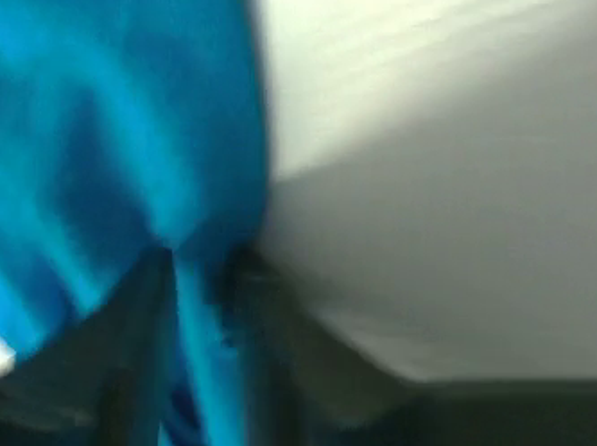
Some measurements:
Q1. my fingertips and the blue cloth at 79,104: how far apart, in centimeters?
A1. It measures 4.2 cm.

